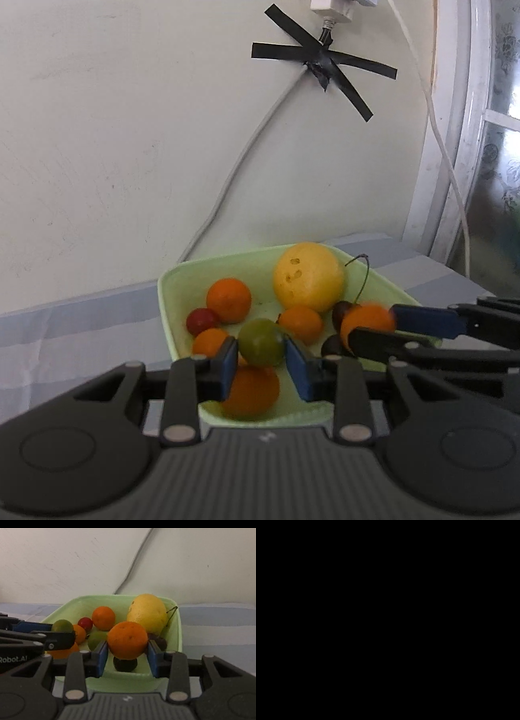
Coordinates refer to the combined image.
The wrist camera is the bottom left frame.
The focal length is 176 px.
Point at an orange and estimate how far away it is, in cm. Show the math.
Location: (127, 640)
Edge pixels: (113, 654), (142, 625)
Span in the image = √((142 - 113)² + (654 - 625)²) = 41 px
Actual span ≈ 3.2 cm
Depth = focal length × actual span / span in the image = 176 × 3.2 / 41 = 13.7 cm
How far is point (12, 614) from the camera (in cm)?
35.8
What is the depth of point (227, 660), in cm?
19.4
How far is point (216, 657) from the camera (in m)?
0.08
